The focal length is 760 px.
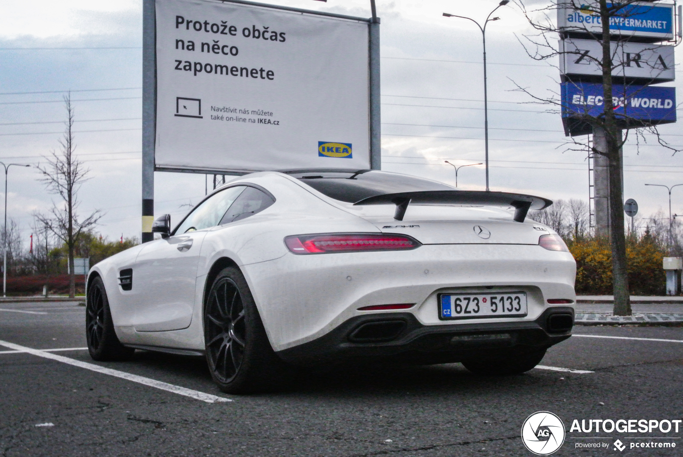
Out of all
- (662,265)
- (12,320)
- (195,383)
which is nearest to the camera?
(195,383)

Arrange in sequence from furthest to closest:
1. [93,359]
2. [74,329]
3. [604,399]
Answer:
[74,329] → [93,359] → [604,399]

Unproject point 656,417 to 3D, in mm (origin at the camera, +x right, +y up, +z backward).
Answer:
(1410, -848, -3414)

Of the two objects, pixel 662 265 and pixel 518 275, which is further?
pixel 662 265

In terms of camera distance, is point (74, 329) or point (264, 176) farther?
point (74, 329)

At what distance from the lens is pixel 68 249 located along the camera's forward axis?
3331cm

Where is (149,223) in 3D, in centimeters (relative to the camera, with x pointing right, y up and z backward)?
(-323, 8, -1284)

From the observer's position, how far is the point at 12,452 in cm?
291

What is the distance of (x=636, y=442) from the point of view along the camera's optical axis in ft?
9.75

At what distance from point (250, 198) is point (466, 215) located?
1.37m

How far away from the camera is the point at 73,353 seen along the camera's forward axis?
6719 mm

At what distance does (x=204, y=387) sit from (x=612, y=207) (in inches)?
324

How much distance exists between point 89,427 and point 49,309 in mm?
17419

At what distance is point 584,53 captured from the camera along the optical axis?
35.1 ft

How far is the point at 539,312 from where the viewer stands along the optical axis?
13.6ft

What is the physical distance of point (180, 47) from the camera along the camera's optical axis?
1433 cm

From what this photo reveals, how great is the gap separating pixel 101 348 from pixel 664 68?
10.0 meters

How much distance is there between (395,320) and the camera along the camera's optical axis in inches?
149

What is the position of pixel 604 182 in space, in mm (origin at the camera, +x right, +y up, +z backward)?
(16251, 2851, -47156)

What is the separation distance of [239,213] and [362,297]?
1.32 m

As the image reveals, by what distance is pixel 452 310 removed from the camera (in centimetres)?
392

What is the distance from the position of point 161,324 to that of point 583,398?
9.13ft

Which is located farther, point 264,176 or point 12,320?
point 12,320
